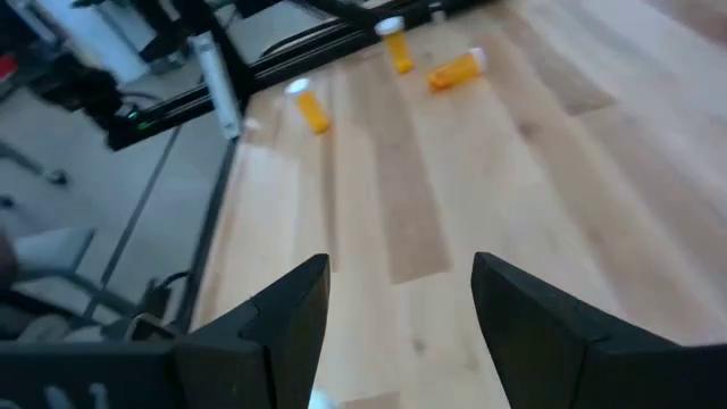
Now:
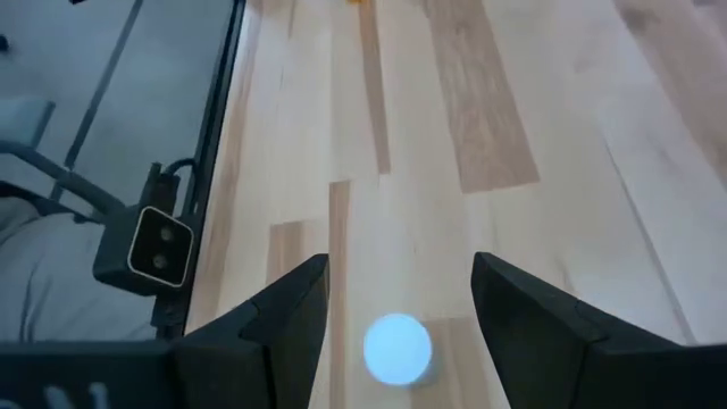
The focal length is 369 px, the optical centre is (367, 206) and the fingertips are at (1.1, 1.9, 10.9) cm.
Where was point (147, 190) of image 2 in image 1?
[143, 302]
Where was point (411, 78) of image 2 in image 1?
[357, 193]
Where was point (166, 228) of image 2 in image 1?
[155, 333]
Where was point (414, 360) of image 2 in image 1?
out of view
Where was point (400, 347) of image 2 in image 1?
out of view
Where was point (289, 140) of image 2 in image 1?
[263, 248]
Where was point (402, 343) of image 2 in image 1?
out of view
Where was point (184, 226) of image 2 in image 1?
[170, 332]
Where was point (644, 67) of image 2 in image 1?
[534, 169]
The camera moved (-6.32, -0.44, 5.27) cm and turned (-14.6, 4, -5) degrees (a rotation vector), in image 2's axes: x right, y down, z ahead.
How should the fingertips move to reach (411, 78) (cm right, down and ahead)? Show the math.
Match in image 1: (357, 193)
Lens distortion: small
Without the rotation = (357, 193) rotated by (14.6, -4, 5) degrees = (336, 94)
Disparity in x = 336 - 411 = -75 px
Pixels from centre = 336 - 367 = -31 px
Depth = (focal length * move right - pixels from centre * move ahead) / disparity = (369 * (-6.32) - (-31) * 5.27) / (-75) = (-2332.08 - (-163.37)) / (-75) = -2168.71 / (-75) = 28.9 cm
Right of the camera = (x - centre x) * depth / focal length = (411 - 367) * 28.9 / 369 = 3.4 cm
Down from the camera = (y - centre y) * depth / focal length = (78 - 206) * 28.9 / 369 = -10.0 cm
From the fingertips = (right, down, depth) - fingertips = (3.4, -10.0, 28.9) - (1.1, 1.9, 10.9) = (2.3, -11.9, 18.0) cm
Between the fingers? no
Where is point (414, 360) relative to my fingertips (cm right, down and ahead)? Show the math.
Match in image 1: out of view, so can't triangulate
Depth by eye ~ 13.8 cm
Right of the camera = (x - centre x) * depth / focal length = (414 - 367) * 13.8 / 369 = 1.8 cm
Down from the camera = (y - centre y) * depth / focal length = (360 - 206) * 13.8 / 369 = 5.8 cm
From the fingertips = (right, down, depth) - fingertips = (1.8, 5.8, 13.8) - (1.1, 1.9, 10.9) = (0.7, 3.9, 2.9) cm
Between the fingers? no
